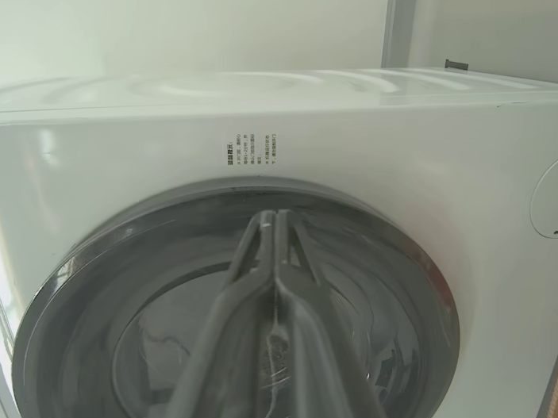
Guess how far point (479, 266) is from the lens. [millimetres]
472 millimetres
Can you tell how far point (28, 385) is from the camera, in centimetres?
41 centimetres
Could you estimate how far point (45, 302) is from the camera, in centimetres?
39 centimetres
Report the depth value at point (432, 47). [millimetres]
920 millimetres
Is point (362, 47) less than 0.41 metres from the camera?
no
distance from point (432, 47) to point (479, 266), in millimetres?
647 millimetres
